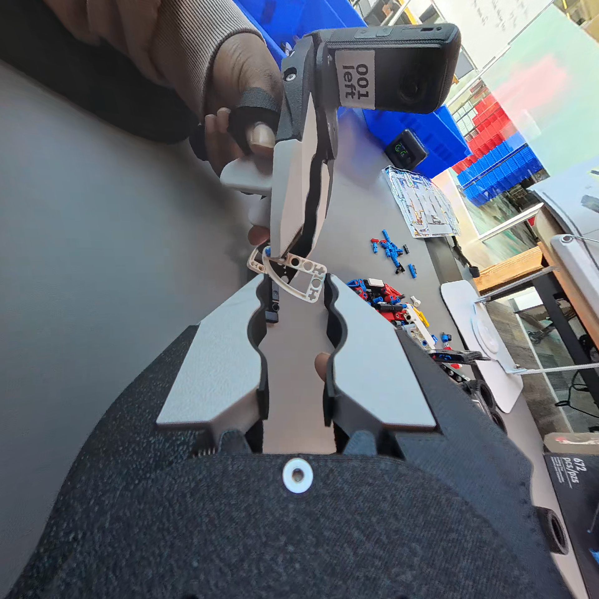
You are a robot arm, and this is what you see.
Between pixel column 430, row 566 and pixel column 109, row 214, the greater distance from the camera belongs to pixel column 109, row 214.
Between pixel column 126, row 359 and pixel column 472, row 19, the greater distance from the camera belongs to pixel column 472, row 19.
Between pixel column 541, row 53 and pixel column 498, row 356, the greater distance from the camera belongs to pixel column 541, row 53.
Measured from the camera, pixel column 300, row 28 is 50.0 cm away.
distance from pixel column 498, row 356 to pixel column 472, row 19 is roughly 311.0 cm
